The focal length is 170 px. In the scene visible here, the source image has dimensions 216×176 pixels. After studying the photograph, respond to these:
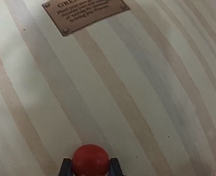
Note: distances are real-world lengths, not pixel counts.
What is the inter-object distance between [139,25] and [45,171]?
0.503 ft

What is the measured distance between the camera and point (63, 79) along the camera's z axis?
5.20 inches

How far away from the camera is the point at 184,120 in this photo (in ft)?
0.46

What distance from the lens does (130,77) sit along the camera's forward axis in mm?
141

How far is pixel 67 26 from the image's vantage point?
0.14m

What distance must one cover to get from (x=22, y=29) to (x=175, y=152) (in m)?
0.18

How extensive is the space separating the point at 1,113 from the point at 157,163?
138 millimetres

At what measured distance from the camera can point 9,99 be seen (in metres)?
0.12

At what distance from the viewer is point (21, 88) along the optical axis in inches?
4.93

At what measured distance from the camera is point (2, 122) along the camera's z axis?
116 mm

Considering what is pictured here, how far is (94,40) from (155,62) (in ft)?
0.19

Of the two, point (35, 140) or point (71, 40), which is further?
point (71, 40)

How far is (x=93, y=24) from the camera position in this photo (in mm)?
148

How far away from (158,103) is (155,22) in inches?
3.27

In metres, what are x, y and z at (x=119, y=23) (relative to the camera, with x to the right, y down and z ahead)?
(0.012, -0.061, 0.153)

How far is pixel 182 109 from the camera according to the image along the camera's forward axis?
143mm

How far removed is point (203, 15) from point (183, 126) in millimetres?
146

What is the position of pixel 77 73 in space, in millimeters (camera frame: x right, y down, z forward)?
(-24, -11, 135)

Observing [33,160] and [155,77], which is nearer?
[33,160]

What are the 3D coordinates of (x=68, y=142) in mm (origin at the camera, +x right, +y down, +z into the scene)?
(-29, 41, 121)
